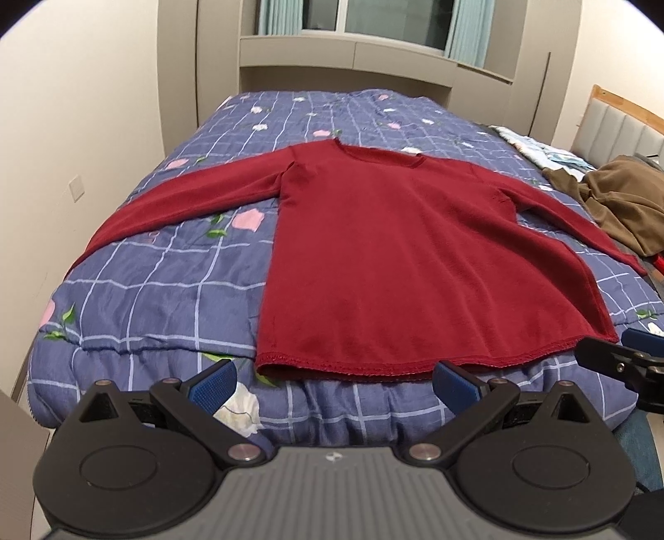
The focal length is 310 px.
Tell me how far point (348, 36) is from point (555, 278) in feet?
8.057

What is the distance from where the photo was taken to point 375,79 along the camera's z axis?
165.0cm

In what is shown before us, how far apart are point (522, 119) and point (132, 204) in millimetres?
2455

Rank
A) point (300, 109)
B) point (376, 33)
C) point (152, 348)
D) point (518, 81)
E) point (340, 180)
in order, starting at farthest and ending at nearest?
point (376, 33), point (518, 81), point (300, 109), point (340, 180), point (152, 348)

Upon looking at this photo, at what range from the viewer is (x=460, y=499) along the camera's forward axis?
4.4 cm

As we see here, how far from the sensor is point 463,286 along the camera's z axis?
11.38 inches

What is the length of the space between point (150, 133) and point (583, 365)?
82.88 inches

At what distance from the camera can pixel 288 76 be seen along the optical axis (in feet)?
5.281

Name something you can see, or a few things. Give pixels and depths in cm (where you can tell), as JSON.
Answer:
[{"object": "bed", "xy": [165, 290], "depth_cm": 26.3}, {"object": "dark red long-sleeved sweater", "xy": [398, 258], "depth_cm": 30.8}, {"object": "brown garment", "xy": [623, 199]}]

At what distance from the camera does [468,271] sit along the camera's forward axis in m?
0.303

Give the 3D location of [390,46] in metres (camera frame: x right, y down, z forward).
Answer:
(0.337, -1.467, 1.425)

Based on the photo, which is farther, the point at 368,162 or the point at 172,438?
the point at 368,162

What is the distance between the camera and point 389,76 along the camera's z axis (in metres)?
1.632

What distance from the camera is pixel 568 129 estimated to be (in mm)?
1630

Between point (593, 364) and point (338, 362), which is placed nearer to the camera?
point (593, 364)

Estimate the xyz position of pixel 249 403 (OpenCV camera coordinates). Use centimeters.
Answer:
(-6.0, 8.0, 19.9)

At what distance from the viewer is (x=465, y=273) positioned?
0.301 metres

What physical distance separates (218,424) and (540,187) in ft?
2.693
